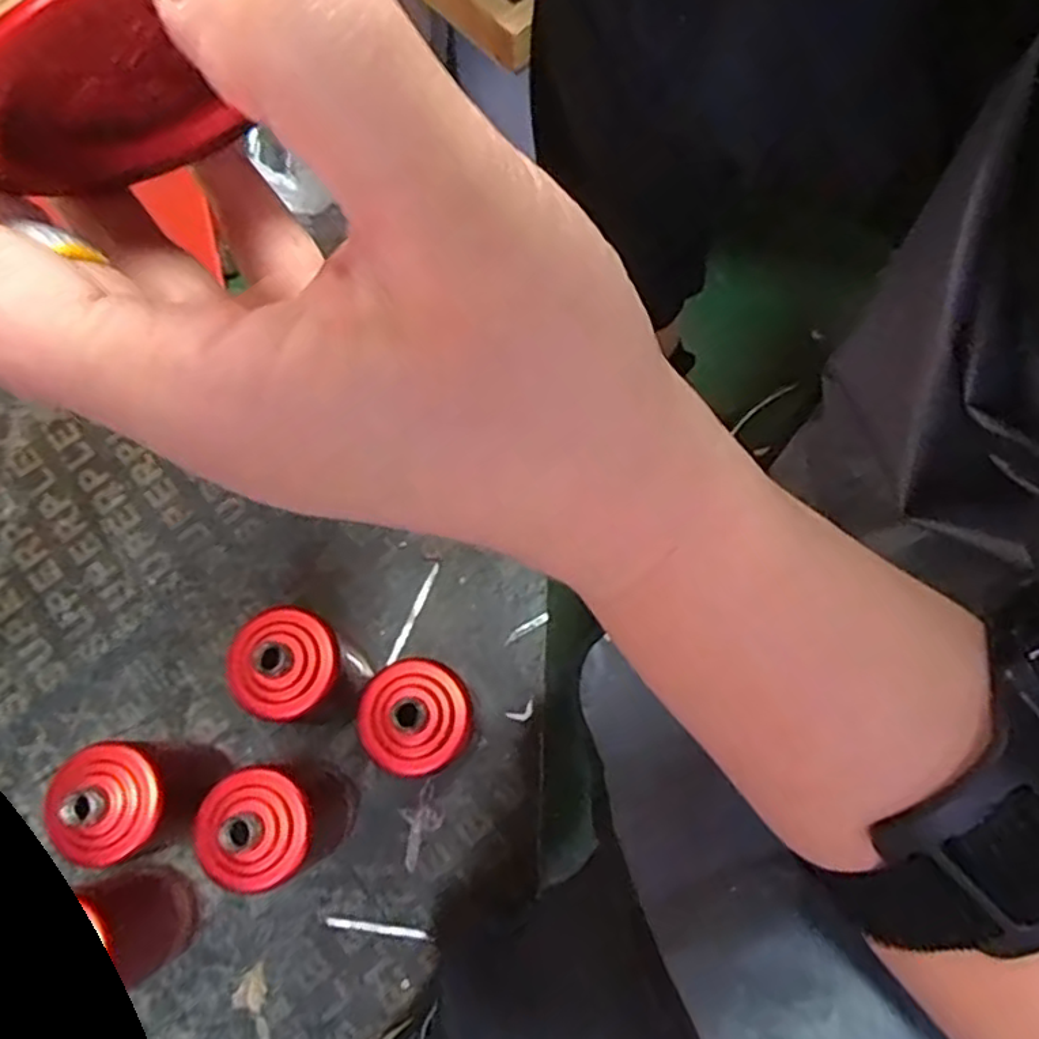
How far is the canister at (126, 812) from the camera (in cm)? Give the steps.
Opposite edges: (45, 830), (226, 756)
True span ~ 15.5 cm
Span in pixels = sqrt((226 - 45)**2 + (830 - 756)**2) = 196 px
Focal length ~ 770 px
Depth = focal length * true span / span in pixels = 770 * 15.5 / 196 = 60.9 cm
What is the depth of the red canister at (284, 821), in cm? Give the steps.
Opposite edges: (193, 825), (351, 825)
True span ~ 12.3 cm
Span in pixels = 351 - 193 = 158 px
Depth = focal length * true span / span in pixels = 770 * 12.3 / 158 = 59.9 cm
